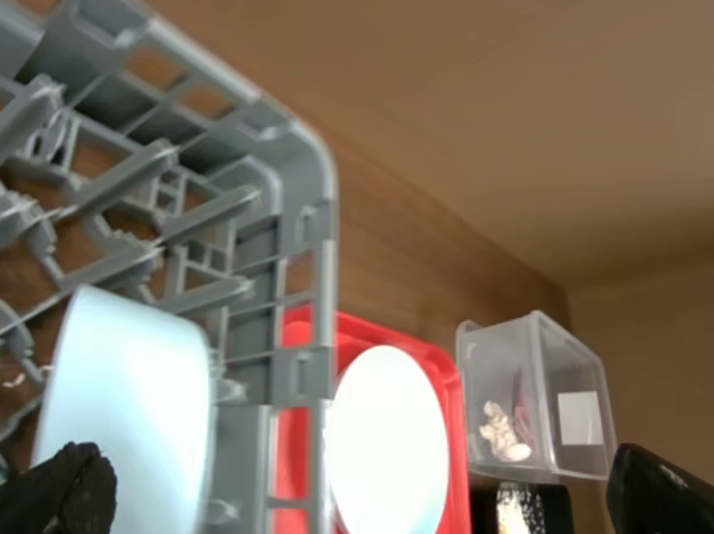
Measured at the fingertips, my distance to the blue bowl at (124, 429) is 3.8 inches.
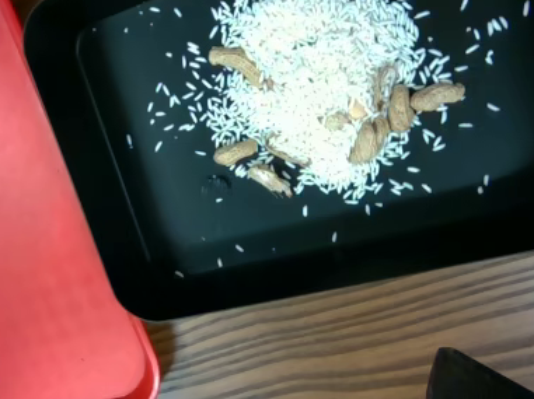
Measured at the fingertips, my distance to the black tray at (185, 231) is 7.6 inches.
